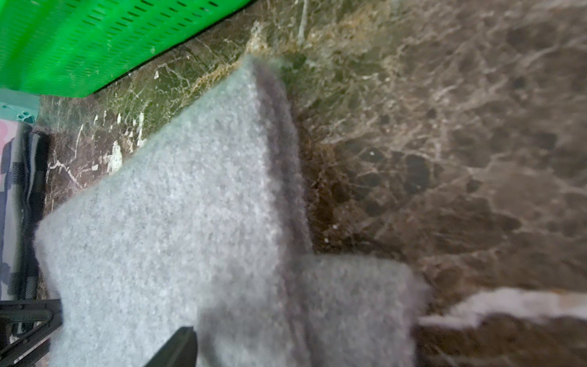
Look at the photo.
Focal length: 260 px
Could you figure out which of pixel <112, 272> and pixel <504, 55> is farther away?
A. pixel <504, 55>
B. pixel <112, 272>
B.

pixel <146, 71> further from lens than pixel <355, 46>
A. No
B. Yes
B.

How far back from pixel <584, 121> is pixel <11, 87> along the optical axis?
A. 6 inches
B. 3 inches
A.

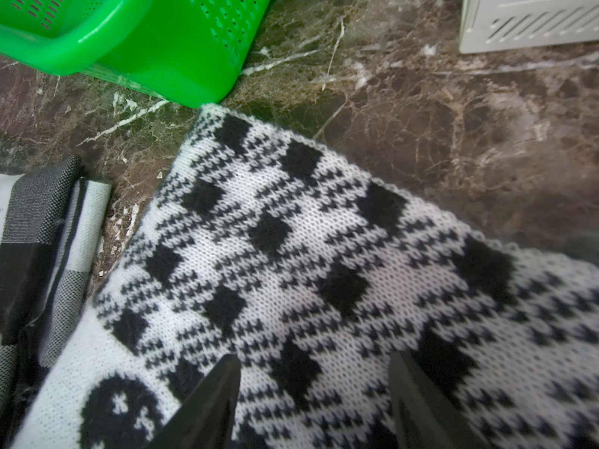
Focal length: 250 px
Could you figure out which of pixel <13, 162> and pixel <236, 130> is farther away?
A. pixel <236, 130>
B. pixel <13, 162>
B.

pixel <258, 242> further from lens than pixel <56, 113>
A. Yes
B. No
B.

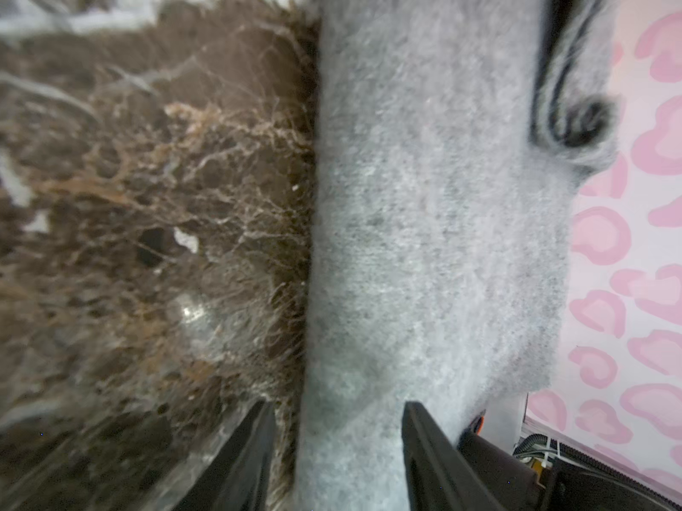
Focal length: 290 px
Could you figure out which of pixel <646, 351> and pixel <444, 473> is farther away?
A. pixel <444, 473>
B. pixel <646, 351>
B.

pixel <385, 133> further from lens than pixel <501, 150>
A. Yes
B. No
B.

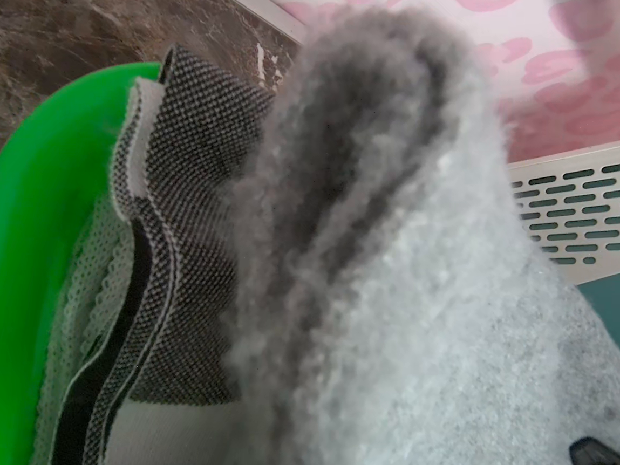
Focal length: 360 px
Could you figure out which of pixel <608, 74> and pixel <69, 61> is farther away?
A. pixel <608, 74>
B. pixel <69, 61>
A.

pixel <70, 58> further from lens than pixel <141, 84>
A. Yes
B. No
A.

